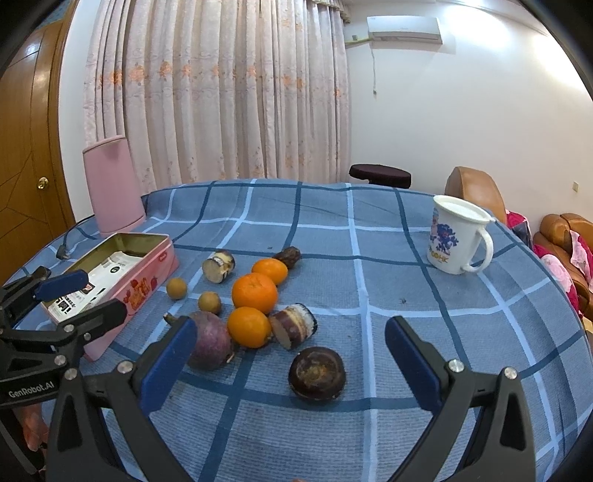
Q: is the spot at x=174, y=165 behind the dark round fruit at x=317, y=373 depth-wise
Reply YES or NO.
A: YES
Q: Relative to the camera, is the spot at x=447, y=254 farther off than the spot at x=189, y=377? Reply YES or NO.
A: YES
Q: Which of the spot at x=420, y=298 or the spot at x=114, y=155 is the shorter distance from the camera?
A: spot at x=420, y=298
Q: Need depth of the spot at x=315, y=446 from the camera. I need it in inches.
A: 4.5
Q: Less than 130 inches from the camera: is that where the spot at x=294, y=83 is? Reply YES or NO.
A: YES
